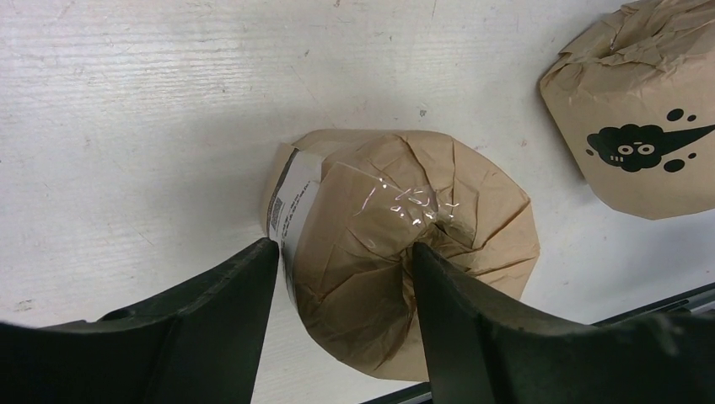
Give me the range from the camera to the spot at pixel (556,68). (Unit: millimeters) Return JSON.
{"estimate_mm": 261}
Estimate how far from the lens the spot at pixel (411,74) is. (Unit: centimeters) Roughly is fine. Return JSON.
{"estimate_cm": 24}
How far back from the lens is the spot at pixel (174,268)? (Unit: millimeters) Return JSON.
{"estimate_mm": 216}
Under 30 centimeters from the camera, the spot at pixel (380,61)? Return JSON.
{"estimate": true}
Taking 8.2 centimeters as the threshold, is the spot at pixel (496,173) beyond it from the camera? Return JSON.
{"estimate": true}
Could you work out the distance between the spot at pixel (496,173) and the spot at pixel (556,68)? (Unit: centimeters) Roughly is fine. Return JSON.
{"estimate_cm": 18}
